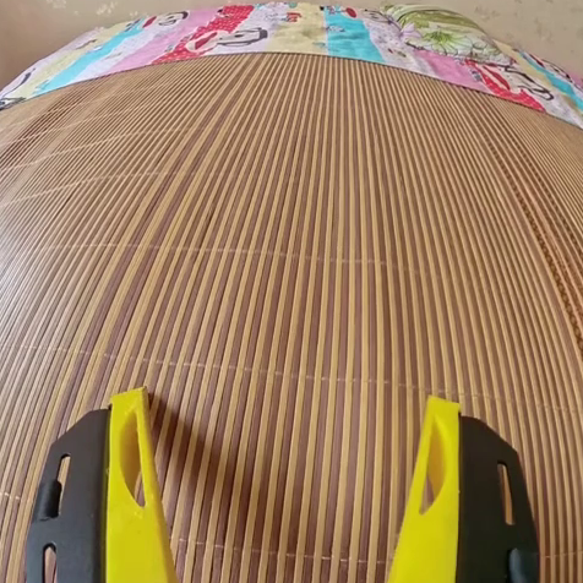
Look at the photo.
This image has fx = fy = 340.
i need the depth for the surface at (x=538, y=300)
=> 24.7 cm
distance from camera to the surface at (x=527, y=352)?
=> 21.2 cm
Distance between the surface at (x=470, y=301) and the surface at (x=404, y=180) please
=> 15.5 cm
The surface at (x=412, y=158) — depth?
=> 37.4 cm
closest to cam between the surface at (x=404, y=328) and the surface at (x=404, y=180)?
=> The surface at (x=404, y=328)
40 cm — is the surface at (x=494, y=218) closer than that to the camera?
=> Yes
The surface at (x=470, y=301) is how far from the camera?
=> 23.9 cm
